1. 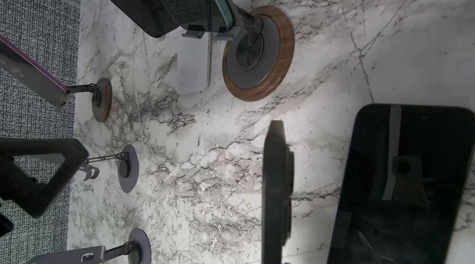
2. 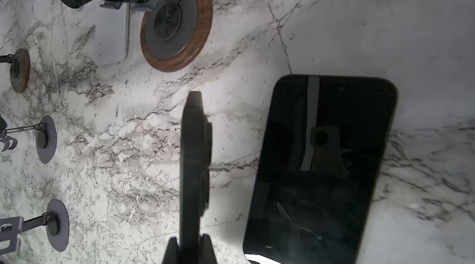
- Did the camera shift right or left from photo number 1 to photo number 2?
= right
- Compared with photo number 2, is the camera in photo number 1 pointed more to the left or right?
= left
